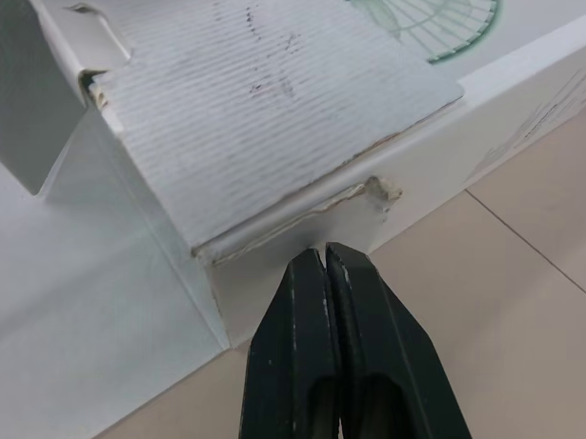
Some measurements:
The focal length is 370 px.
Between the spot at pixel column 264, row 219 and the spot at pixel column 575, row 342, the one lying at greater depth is the spot at pixel column 575, row 342.
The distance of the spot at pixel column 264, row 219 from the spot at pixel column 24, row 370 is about 118 mm.
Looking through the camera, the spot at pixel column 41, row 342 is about 137 mm away.
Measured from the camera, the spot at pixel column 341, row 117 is 93 mm away.
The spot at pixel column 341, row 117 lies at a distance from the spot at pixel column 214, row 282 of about 50 mm.
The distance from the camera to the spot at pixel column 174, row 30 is 105 mm.
